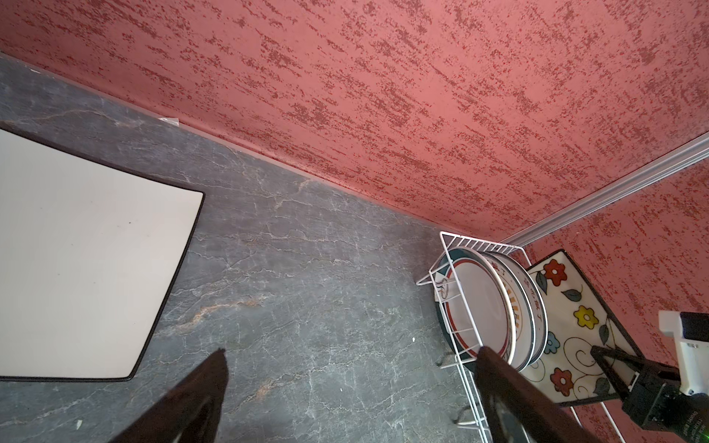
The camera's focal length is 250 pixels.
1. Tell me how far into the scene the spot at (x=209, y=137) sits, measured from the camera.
42.8 centimetres
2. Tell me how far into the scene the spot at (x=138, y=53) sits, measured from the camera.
34.5 centimetres
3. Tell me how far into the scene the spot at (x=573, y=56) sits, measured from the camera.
38.4 centimetres
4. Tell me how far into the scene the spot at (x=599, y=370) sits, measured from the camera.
39.5 centimetres
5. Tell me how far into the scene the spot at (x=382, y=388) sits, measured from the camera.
38.1 centimetres
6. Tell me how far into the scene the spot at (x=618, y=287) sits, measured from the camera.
62.5 centimetres
